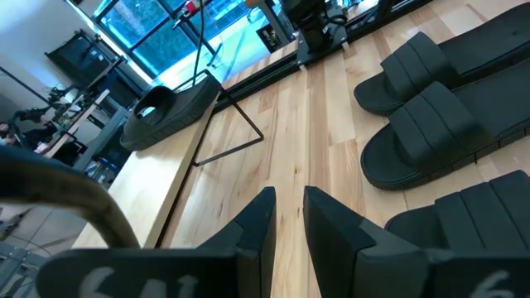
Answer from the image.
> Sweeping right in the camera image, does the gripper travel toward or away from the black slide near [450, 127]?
Toward.
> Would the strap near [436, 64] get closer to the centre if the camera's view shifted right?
Yes.
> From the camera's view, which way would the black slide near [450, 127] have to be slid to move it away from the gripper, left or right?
Right.
